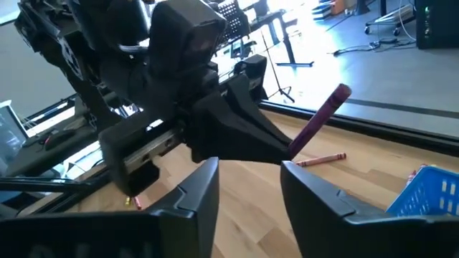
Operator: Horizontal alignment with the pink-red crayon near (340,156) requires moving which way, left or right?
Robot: right
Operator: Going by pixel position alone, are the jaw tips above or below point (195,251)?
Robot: Above
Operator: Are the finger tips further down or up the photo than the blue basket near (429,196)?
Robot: Up
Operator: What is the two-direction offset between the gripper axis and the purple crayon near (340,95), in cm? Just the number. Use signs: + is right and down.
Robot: [5, -3]
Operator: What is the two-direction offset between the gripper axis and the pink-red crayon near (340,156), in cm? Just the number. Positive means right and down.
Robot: [17, 13]
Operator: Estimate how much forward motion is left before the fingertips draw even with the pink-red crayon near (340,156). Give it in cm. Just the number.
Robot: 26
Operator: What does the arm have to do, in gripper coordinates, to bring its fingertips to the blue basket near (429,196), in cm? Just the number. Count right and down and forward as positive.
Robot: [21, 11, 12]
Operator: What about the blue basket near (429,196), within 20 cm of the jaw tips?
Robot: No
